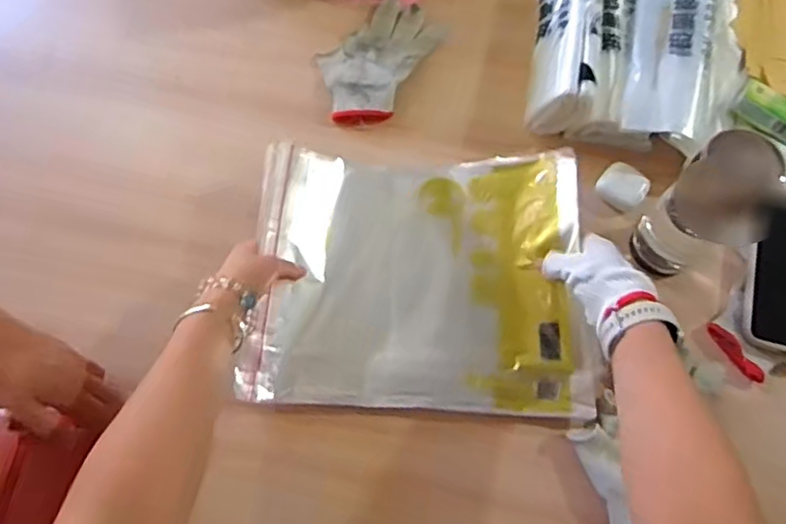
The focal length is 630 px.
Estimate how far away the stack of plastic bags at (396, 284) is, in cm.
62.0
